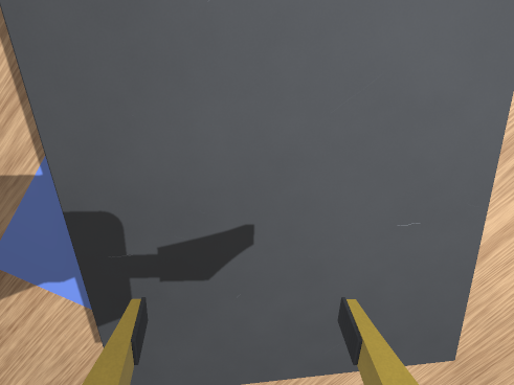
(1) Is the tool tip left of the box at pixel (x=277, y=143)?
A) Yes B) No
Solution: A
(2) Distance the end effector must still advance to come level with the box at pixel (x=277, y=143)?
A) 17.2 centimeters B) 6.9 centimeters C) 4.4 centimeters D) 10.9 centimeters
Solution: B
